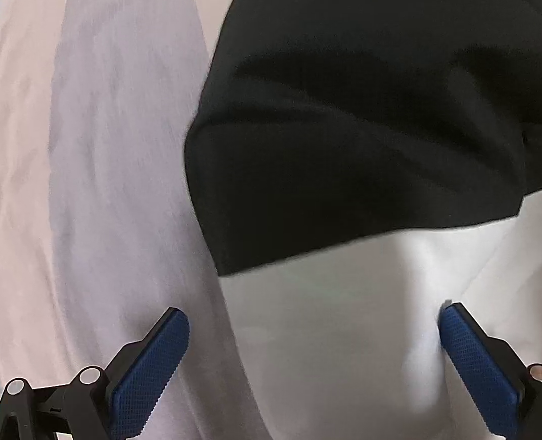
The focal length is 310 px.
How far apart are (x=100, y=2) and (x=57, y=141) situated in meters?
0.170

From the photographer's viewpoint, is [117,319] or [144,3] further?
[144,3]

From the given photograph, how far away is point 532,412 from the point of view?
0.135ft

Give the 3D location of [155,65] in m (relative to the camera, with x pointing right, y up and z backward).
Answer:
(-0.089, 0.113, -0.198)

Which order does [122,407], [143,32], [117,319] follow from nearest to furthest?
[122,407] → [117,319] → [143,32]

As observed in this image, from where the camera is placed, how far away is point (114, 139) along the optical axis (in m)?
0.175

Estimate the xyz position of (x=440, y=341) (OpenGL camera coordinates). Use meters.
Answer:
(0.066, -0.049, -0.104)

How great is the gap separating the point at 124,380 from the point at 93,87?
0.684 feet

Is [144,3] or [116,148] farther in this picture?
[144,3]

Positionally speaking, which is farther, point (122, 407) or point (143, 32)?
point (143, 32)

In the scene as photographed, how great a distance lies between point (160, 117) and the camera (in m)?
0.184

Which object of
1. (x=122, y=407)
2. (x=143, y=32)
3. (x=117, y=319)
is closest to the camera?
(x=122, y=407)

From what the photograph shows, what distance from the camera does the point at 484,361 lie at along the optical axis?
0.226 ft

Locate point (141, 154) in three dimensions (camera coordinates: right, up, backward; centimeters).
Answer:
(-7.9, 3.9, -17.4)

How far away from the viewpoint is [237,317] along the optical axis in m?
0.124

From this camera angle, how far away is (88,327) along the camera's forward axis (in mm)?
150

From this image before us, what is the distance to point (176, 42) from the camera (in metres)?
0.206

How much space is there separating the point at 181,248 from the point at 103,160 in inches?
3.05

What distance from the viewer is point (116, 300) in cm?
15.5

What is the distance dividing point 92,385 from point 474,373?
0.114 m

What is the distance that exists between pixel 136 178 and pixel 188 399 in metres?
0.128

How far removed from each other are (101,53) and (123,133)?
0.101 m

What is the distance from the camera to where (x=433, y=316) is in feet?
0.343
